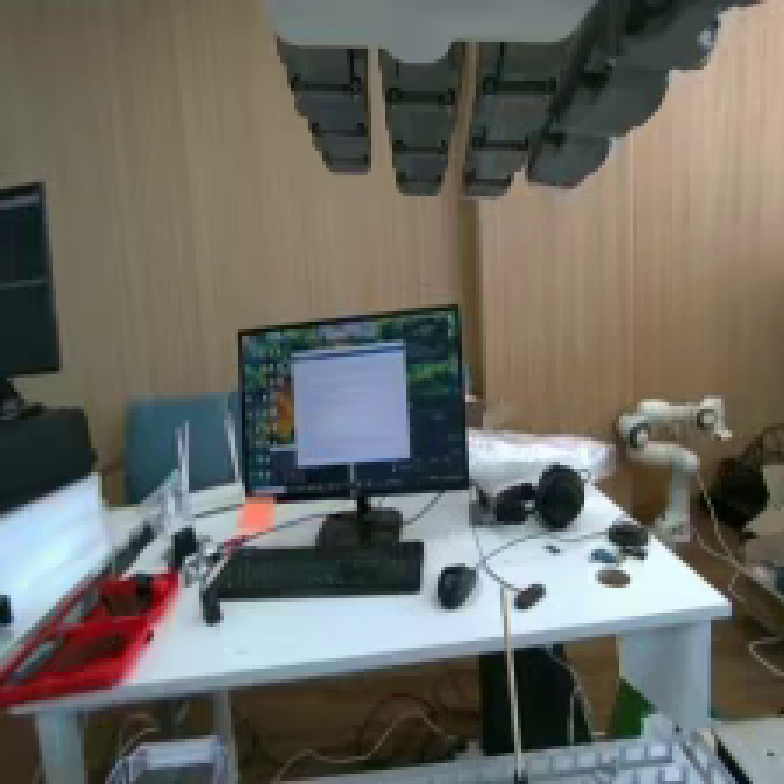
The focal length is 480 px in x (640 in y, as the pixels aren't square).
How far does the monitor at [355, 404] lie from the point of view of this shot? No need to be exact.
1157 mm
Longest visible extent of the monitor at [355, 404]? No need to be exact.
553 mm
